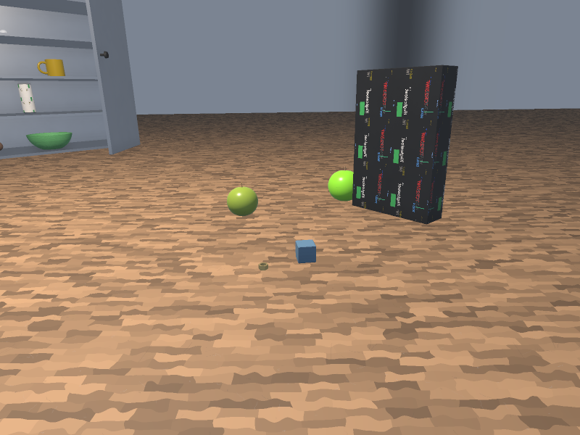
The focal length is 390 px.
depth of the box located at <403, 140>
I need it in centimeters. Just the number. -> 74.8
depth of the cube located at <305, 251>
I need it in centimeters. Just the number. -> 58.2
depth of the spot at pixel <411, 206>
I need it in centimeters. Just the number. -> 76.6
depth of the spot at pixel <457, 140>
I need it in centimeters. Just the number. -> 199.7
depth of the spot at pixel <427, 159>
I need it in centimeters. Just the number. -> 72.0
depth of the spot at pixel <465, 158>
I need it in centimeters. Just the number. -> 146.7
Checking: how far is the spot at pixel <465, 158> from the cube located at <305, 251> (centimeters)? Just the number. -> 112.4
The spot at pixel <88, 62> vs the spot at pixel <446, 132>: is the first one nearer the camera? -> Nope.
